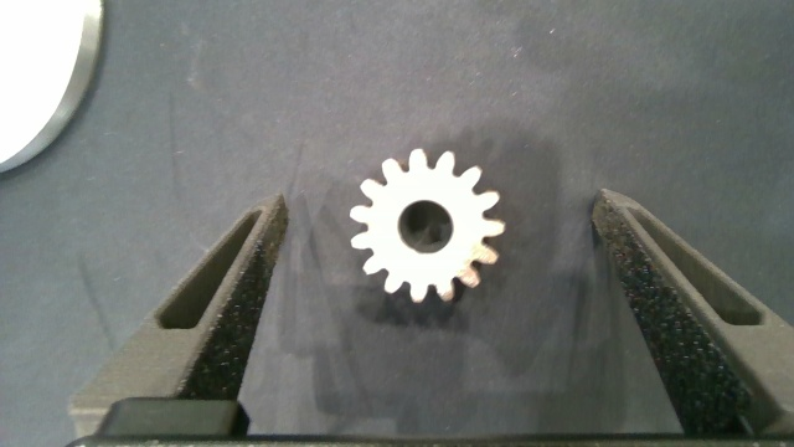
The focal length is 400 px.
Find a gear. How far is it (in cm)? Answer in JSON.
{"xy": [428, 227], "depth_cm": 13.3}
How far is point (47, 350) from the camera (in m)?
0.16
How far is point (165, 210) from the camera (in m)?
0.15
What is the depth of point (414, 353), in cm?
14.1
